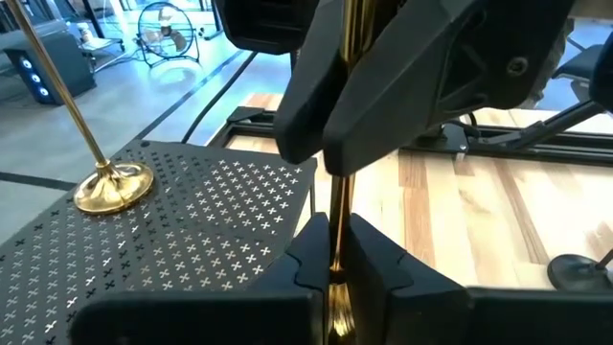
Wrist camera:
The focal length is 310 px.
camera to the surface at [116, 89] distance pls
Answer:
119.7 inches
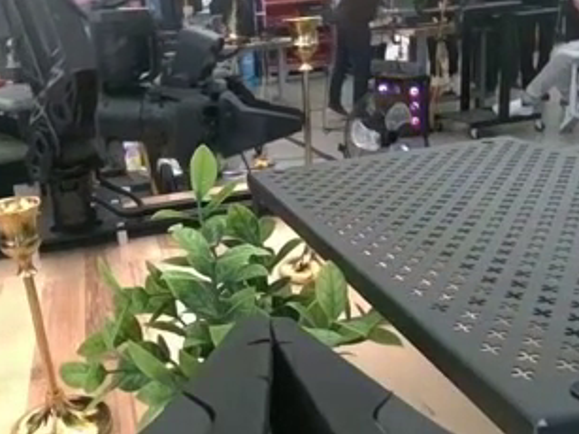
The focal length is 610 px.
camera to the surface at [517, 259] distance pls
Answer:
11.0 inches
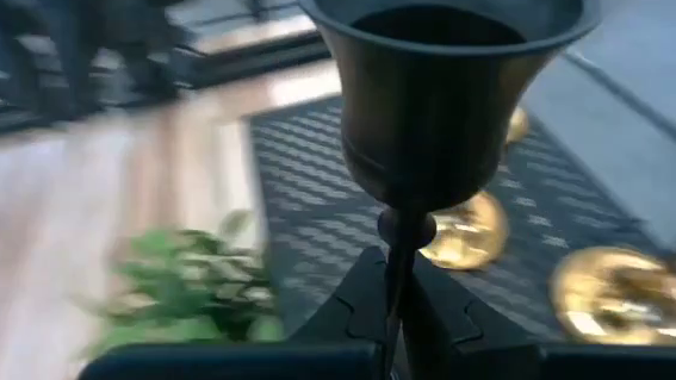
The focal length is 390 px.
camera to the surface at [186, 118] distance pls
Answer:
22.0 inches
